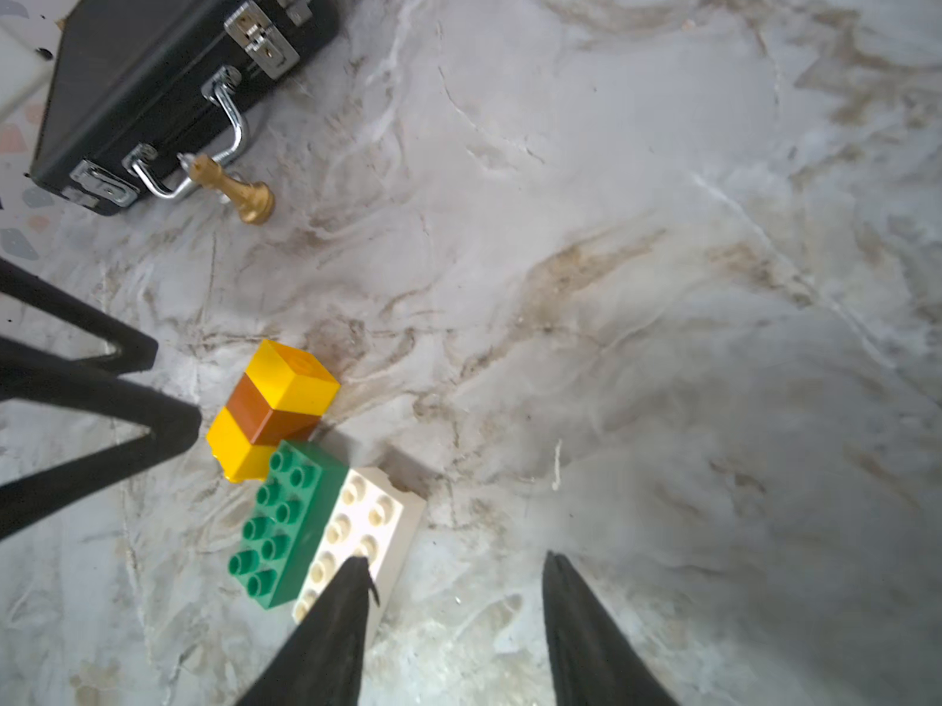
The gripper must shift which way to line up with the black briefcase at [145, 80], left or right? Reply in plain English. Left for the black briefcase at [145, 80].
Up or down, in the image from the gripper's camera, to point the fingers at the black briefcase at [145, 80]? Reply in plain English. Looks like up.
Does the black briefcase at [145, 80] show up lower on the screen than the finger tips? No.
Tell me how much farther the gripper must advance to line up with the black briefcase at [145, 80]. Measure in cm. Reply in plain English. The black briefcase at [145, 80] is 27.0 centimeters ahead.
